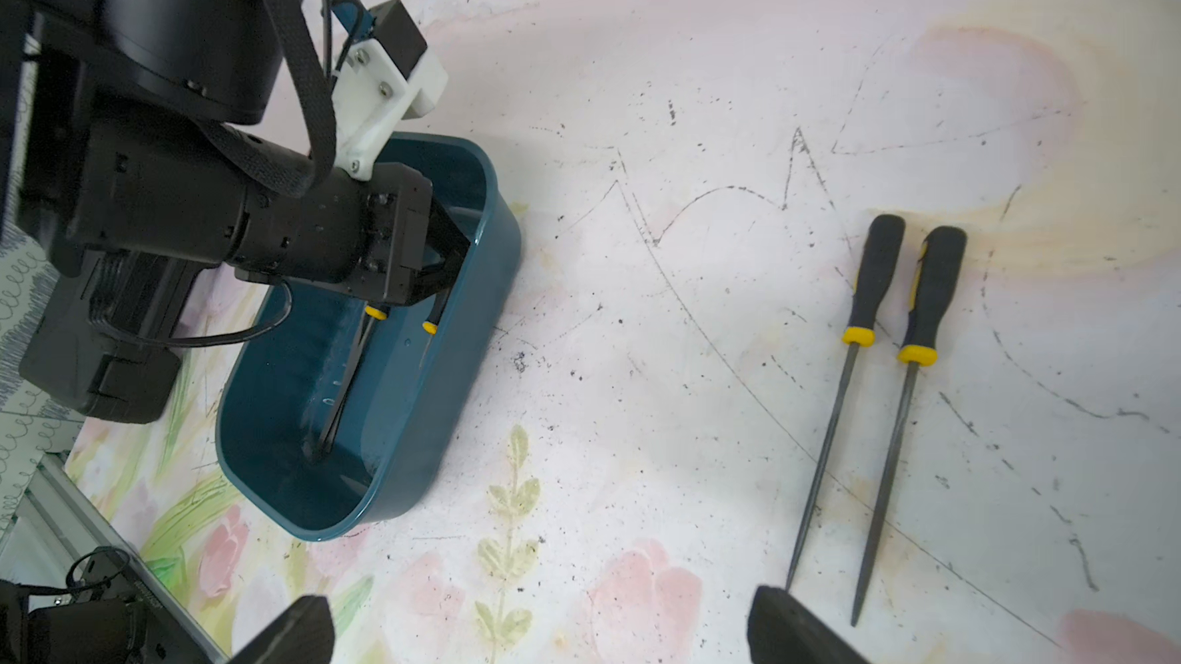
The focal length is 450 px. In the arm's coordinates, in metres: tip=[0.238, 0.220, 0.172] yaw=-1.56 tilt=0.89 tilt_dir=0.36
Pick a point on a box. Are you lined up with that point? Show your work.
Box: at (457, 386)
Going straight down, the gripper lands at: (660, 572)
Error right in the image ≈ -0.115 m
Error up in the image ≈ 0.101 m
Image right, in the arm's axes = (cos(yaw), sin(yaw)) = (cos(-1.56), sin(-1.56)) = (0.011, -1.000)
Image up, in the arm's axes = (-sin(yaw), cos(yaw)) = (1.000, 0.011)
Move = error right · image right + error up · image up = -0.115 · (0.011, -1.000) + 0.101 · (1.000, 0.011) = (0.100, 0.116) m
Goal = tip + move = (0.238, 0.220) + (0.100, 0.116) = (0.338, 0.336) m
Length of the move = √(0.100² + 0.116²) = 0.153 m
Lined up (within 0.02 m)? 0.153 ≥ 0.02, so no
